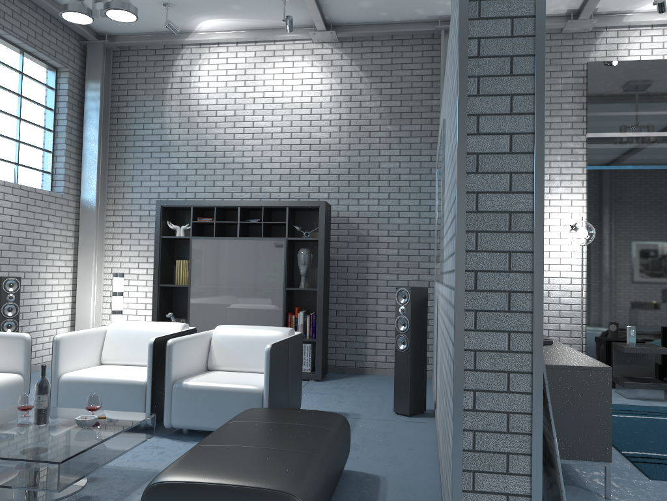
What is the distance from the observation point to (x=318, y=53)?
22.6 ft

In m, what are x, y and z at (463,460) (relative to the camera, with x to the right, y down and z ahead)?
(0.47, 0.76, 2.08)

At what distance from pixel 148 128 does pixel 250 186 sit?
59.5 inches

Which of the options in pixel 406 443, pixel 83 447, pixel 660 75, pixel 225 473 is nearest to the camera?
pixel 225 473

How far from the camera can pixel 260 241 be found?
628 centimetres

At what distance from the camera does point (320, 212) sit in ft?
20.3

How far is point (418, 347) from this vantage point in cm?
475

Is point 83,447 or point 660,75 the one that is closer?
point 83,447

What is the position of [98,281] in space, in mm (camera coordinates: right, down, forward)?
(-2882, 379, 7071)

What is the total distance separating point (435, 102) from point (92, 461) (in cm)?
528

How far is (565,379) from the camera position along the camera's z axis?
3054mm

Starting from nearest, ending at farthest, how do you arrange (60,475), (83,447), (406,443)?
(60,475), (83,447), (406,443)

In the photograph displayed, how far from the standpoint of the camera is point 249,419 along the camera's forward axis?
3.11m

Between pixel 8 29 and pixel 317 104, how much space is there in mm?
3297

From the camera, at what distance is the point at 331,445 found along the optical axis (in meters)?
2.78

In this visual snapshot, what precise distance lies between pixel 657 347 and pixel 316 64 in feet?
15.7

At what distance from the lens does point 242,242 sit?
631 centimetres

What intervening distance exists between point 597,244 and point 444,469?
414 cm

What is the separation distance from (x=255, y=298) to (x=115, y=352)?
187cm

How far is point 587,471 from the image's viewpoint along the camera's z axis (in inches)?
135

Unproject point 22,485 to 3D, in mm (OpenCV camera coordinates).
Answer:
(-1361, 1027, 2528)

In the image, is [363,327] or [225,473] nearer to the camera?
[225,473]

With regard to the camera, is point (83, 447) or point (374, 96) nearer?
point (83, 447)
